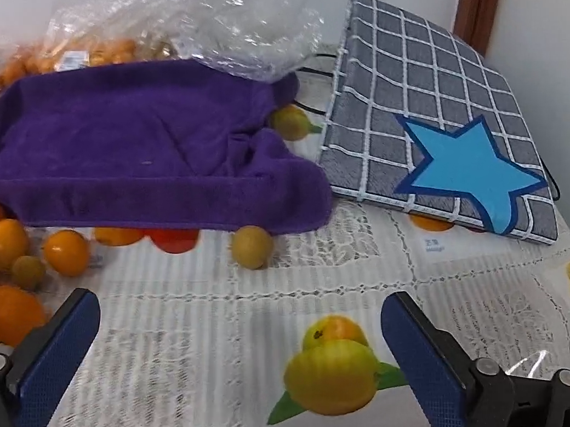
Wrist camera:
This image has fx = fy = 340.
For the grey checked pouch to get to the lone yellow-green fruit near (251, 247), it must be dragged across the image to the left.
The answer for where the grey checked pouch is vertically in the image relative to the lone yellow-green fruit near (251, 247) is up.
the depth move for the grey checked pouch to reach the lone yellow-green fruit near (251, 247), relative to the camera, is closer
